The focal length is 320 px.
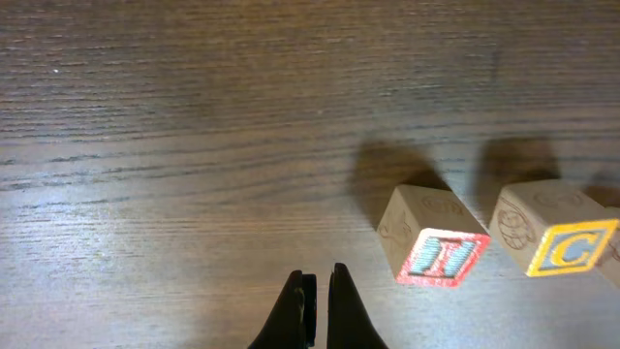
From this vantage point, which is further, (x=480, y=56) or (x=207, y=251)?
(x=207, y=251)

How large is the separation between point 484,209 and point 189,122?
5.59 inches

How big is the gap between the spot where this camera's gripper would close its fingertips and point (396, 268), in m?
0.052

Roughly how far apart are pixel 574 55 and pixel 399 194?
85 mm

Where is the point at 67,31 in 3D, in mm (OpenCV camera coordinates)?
(-77, -46, 99)

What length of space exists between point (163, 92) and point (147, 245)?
7.6 centimetres

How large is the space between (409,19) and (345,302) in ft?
0.307

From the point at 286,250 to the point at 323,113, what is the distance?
0.239 ft

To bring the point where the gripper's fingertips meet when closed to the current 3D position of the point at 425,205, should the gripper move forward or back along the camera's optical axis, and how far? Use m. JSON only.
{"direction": "forward", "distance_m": 0.035}

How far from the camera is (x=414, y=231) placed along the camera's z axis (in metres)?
0.121

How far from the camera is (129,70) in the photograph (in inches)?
4.20

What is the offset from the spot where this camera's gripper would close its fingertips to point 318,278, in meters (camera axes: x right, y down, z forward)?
(0.005, 0.022, 0.075)

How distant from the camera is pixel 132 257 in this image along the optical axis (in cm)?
15.0

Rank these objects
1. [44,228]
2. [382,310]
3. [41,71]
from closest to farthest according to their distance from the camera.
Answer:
[41,71] → [44,228] → [382,310]

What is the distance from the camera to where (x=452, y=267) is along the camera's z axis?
0.128 m

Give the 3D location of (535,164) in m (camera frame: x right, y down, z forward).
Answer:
(0.104, -0.005, 0.144)

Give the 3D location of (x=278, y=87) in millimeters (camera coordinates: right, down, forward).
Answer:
(-12, -32, 115)

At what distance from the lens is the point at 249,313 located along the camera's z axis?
18.0cm

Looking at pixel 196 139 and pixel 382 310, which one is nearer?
pixel 196 139

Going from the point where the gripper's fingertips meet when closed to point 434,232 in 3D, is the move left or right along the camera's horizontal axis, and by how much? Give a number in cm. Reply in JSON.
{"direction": "right", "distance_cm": 4.7}

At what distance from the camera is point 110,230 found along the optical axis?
0.461ft

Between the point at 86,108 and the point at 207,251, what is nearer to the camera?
the point at 86,108

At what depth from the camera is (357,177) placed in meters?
0.138

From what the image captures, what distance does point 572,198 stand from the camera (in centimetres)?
13.5

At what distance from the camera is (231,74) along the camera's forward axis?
0.364ft

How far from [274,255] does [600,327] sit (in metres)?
0.247

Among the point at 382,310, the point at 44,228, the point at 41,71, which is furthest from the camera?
the point at 382,310
